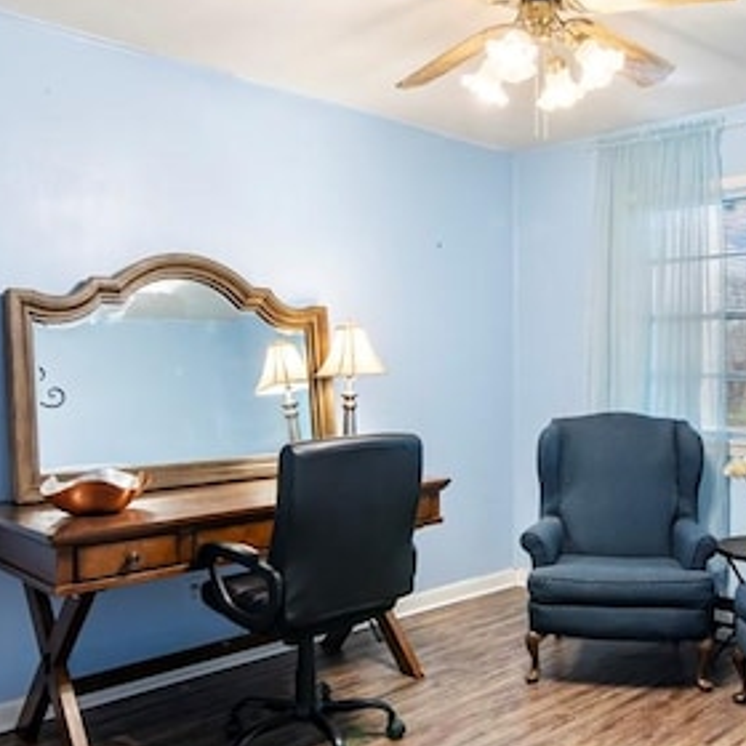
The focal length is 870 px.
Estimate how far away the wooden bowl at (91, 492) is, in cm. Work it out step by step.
Opposite edges: (42, 499), (142, 487)
Actual span ~ 32.5 cm
Span in pixels = sqrt((142 - 42)**2 + (499 - 487)**2) = 101 px
Depth = focal length * actual span / span in pixels = 870 * 32.5 / 101 = 280.0 cm
